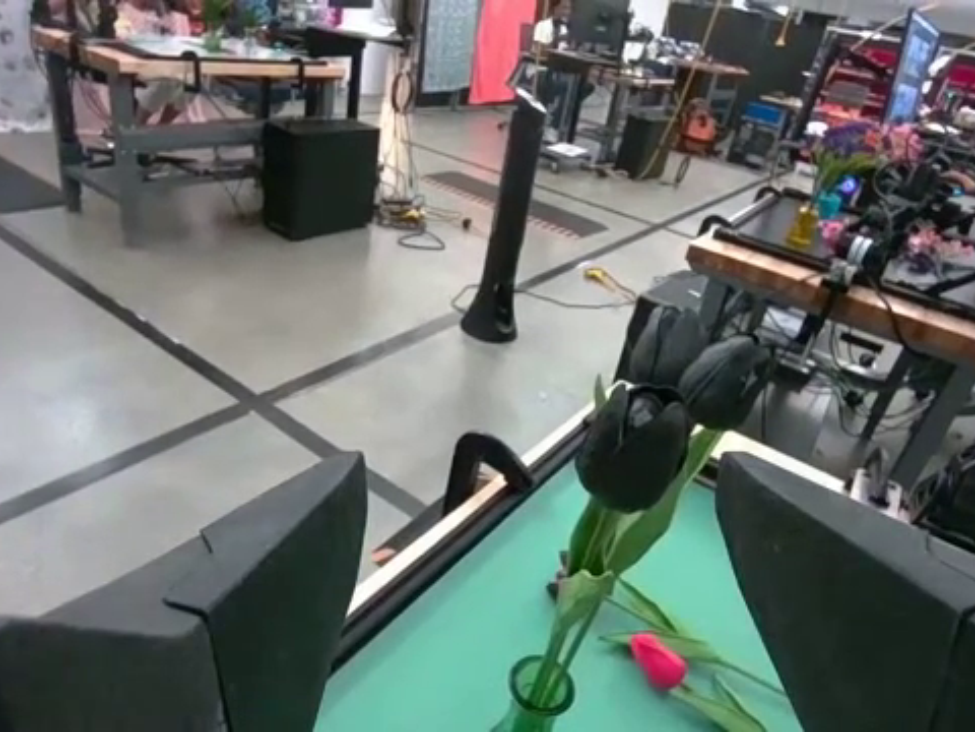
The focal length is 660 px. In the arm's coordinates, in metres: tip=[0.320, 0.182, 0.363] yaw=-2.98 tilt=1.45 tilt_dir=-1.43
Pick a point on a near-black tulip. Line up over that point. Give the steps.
Near-black tulip: at (632, 454)
Where the gripper would land: below the image
Offset right in the image ≈ 0.044 m
Offset up in the image ≈ 0.093 m
Image right, in the arm's axes = (cos(yaw), sin(yaw)) = (cos(-2.98), sin(-2.98)) = (-0.987, -0.161)
Image up, in the arm's axes = (-sin(yaw), cos(yaw)) = (0.161, -0.987)
Move = offset right * image right + offset up * image up = 0.044 * (-0.987, -0.161) + 0.093 * (0.161, -0.987) = (-0.028, -0.099) m
New position = tip + move = (0.320, 0.182) + (-0.028, -0.099) = (0.292, 0.083) m
Length of the move = sqrt((-0.028)^2 + (-0.099)^2) = 0.103 m
Lined up before moving (within 0.02 m)? 0.103 >= 0.02, so no
